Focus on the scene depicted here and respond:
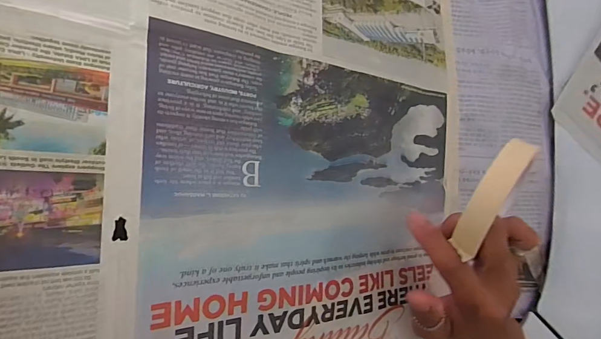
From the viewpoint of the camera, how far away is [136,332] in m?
0.21

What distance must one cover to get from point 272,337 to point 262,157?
128 millimetres

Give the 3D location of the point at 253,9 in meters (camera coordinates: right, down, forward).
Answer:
(-0.035, -0.119, 0.271)

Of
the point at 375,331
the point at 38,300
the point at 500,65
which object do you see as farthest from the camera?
the point at 500,65

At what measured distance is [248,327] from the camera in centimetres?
25.1

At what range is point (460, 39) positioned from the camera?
40.9cm

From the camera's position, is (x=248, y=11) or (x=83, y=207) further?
(x=248, y=11)

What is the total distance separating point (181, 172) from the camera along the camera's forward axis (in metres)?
0.23

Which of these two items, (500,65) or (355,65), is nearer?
(355,65)

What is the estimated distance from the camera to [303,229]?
27.4 cm

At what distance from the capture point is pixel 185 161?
0.756ft

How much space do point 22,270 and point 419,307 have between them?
237mm

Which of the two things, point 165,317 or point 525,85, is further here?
point 525,85

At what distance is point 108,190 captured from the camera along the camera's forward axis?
0.21 meters

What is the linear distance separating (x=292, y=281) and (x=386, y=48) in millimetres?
226

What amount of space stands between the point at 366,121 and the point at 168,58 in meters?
0.17

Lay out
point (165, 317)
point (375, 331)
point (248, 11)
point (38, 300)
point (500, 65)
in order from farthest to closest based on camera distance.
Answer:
1. point (500, 65)
2. point (375, 331)
3. point (248, 11)
4. point (165, 317)
5. point (38, 300)

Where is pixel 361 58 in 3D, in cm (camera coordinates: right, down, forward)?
(5.4, -9.9, 32.4)

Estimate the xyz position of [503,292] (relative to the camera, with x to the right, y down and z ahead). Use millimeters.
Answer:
(148, 90, 265)

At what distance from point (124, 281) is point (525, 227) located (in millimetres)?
291

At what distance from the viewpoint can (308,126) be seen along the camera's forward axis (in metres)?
0.28

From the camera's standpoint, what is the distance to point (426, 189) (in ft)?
1.19

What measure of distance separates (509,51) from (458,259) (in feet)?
0.96
